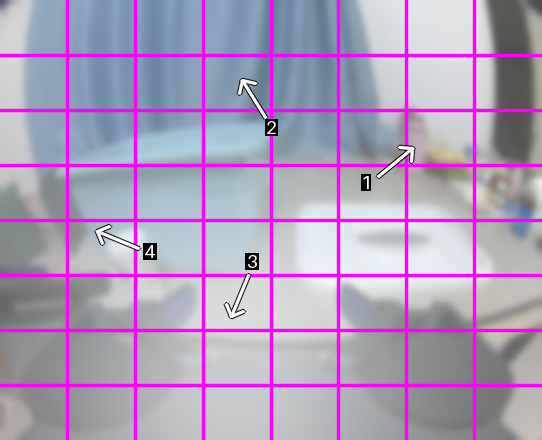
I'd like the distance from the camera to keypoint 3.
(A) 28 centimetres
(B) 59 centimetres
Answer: A
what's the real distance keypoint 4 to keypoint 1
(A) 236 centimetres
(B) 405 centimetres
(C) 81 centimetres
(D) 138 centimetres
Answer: C
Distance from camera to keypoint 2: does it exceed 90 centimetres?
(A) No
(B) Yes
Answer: A
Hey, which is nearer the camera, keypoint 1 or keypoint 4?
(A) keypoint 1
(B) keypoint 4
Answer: B
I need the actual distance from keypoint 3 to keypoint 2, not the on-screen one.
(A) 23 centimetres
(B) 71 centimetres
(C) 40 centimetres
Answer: B
